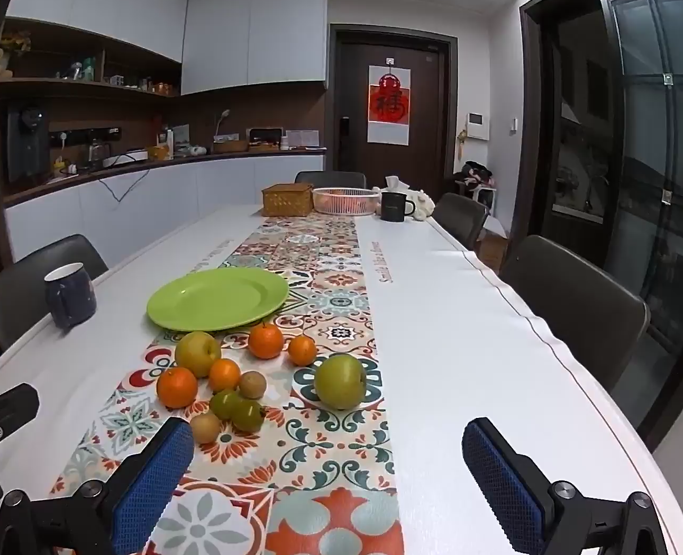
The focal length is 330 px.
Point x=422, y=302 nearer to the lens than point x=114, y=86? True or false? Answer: true
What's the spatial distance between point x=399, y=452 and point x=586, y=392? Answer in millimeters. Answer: 266 mm
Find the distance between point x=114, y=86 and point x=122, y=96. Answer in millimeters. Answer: 257 mm
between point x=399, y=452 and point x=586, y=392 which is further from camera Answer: point x=586, y=392
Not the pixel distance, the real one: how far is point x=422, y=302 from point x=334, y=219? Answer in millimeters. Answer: 637 mm
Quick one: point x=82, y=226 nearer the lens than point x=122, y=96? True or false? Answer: true
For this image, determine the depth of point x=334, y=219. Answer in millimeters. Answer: 1085 mm
